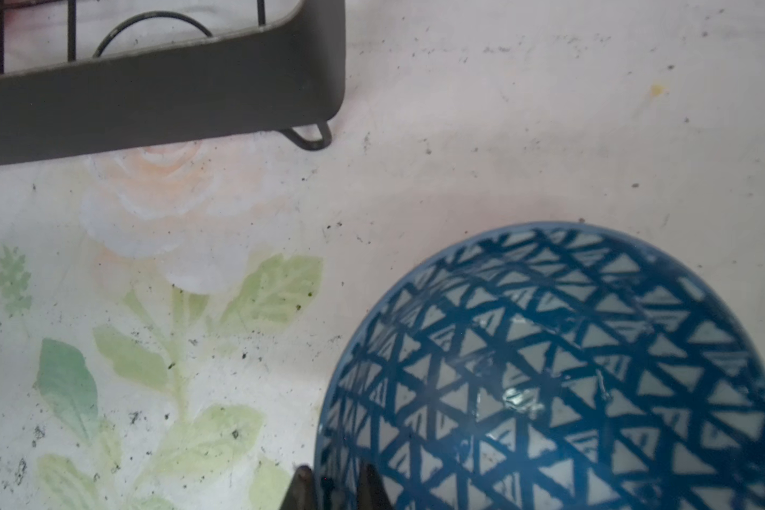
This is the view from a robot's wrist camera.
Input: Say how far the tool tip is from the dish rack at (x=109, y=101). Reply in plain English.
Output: Straight-line range from the fingertips to the dish rack at (x=109, y=101): 129mm.
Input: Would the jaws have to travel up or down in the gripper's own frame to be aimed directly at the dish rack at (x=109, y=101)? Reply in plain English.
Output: For pointing at the dish rack at (x=109, y=101), the required vertical shift in the end effector's frame is up.
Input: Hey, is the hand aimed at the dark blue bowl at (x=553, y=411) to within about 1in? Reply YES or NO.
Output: NO
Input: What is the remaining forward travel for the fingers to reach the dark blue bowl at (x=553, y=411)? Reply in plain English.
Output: Along the gripper's pointing direction, the dark blue bowl at (x=553, y=411) lies ahead of the fingertips by 32mm.
